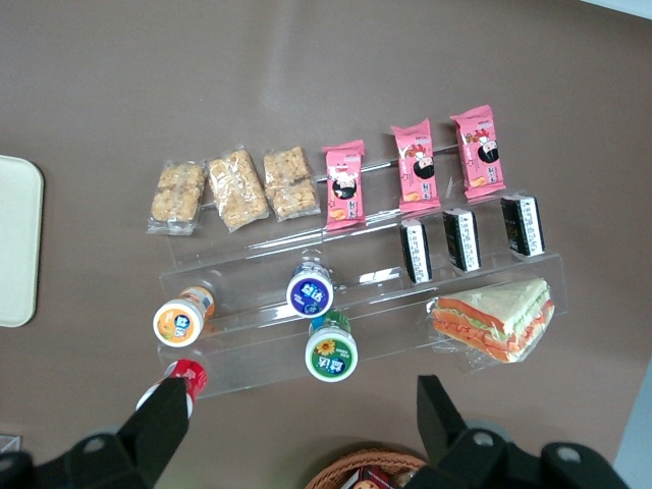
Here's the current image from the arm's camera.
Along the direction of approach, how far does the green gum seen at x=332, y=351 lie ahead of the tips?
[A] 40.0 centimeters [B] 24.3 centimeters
B
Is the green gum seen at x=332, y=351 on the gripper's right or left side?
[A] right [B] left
A
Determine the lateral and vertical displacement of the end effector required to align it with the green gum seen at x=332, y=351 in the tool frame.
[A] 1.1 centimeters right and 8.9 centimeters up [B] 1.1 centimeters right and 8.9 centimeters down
B
